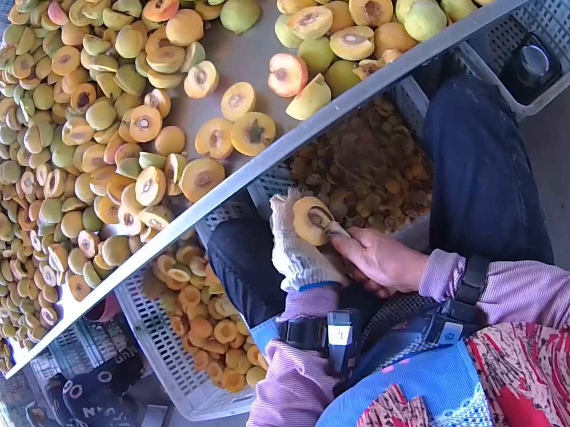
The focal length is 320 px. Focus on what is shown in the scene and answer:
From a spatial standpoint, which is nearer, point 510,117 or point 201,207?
point 510,117

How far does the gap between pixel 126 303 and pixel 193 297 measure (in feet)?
0.63

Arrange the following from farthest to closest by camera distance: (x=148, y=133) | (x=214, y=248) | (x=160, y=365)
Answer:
(x=160, y=365) → (x=148, y=133) → (x=214, y=248)

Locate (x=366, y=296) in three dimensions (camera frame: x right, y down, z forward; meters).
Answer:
(0.101, 0.103, 0.376)

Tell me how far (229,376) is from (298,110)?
69.4 centimetres

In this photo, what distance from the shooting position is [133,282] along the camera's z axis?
2.622 ft

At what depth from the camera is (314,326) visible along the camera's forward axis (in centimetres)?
33.7

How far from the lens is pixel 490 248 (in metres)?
0.28

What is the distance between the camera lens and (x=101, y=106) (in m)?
0.49

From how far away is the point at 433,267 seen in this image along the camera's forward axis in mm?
293

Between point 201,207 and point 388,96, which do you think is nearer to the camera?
point 201,207

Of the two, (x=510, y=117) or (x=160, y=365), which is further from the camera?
(x=160, y=365)

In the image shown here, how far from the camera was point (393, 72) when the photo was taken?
1.050 ft

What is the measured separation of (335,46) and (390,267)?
0.922ft

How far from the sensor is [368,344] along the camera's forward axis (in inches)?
13.90

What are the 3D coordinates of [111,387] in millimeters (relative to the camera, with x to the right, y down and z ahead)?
(-515, 517, 736)

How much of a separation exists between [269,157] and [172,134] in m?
0.19

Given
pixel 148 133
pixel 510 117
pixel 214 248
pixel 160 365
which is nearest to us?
pixel 510 117

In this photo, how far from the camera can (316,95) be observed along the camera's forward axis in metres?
0.36

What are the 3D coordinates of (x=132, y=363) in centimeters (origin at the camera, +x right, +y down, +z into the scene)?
(-48.3, 47.5, 83.8)

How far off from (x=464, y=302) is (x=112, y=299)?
0.88 meters

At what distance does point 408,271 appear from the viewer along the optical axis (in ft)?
1.00

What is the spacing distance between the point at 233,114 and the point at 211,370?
0.71 meters
